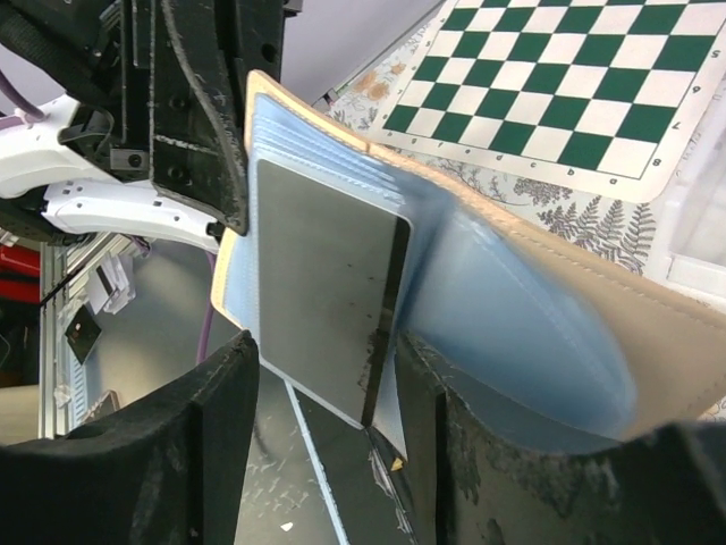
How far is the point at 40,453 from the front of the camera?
40 millimetres

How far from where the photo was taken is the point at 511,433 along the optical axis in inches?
2.90

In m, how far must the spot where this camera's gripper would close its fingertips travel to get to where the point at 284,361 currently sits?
0.037

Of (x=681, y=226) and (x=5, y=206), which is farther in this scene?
(x=5, y=206)

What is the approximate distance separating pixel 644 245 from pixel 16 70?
70.7cm

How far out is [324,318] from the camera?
0.512 feet

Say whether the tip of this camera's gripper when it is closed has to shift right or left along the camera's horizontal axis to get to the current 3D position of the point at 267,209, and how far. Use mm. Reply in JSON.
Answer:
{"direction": "left", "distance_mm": 19}

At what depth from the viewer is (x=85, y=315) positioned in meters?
0.784

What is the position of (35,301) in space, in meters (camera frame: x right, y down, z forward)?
(-1.339, 0.118, 1.902)

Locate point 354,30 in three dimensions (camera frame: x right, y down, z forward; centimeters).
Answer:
(-1.4, -35.4, 71.8)

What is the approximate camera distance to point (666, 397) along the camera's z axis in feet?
0.350

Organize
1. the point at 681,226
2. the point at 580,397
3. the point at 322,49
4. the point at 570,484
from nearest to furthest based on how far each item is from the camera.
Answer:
the point at 570,484
the point at 580,397
the point at 681,226
the point at 322,49

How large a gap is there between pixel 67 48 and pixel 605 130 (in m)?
0.437

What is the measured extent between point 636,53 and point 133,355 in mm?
707

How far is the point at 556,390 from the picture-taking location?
117 mm

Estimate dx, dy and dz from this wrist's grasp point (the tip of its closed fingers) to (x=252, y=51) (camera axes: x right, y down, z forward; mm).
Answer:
(-34, -109, 47)

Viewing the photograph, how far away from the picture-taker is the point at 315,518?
1.486ft

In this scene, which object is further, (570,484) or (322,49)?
(322,49)

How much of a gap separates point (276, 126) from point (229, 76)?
66 millimetres

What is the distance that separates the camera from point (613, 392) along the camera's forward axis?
11.0 cm

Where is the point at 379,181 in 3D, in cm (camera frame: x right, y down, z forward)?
(0.4, -2.3, 12.6)

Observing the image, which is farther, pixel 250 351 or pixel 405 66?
pixel 405 66

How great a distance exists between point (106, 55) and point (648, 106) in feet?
1.450

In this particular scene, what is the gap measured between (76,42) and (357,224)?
0.717ft

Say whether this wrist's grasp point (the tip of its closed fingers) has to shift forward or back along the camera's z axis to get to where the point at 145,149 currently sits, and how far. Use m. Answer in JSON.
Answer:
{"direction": "forward", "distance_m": 0.075}

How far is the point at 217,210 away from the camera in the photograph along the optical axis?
18.2 cm

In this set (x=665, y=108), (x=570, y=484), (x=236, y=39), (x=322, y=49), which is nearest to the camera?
(x=570, y=484)
